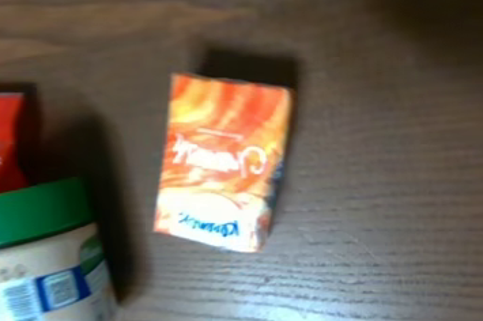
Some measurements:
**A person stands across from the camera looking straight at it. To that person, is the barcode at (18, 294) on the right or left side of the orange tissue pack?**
right

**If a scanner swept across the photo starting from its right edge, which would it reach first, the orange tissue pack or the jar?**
the orange tissue pack

